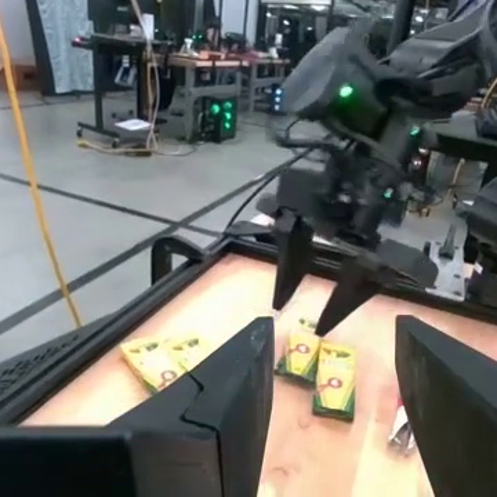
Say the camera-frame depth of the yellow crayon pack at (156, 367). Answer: I'd say 40.0cm.
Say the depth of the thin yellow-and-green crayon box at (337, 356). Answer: I'd say 45.8cm.
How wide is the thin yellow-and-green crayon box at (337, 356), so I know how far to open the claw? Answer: 3.8cm or so.
